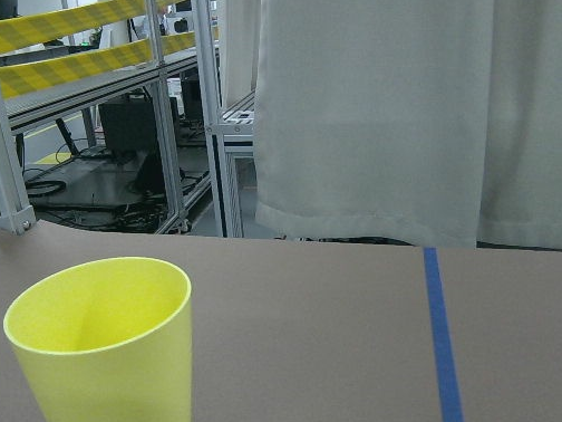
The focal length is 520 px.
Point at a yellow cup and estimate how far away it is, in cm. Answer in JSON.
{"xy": [98, 333], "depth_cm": 26.1}
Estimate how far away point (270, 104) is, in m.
0.976
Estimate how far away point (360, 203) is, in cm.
102.7
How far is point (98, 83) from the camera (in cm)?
174.3
